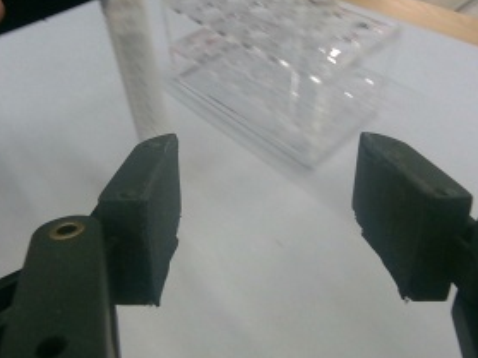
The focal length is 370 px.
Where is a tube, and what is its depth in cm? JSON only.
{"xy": [131, 64], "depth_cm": 15.6}
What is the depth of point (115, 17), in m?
0.14
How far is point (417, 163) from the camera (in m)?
0.09
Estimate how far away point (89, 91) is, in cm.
31.9
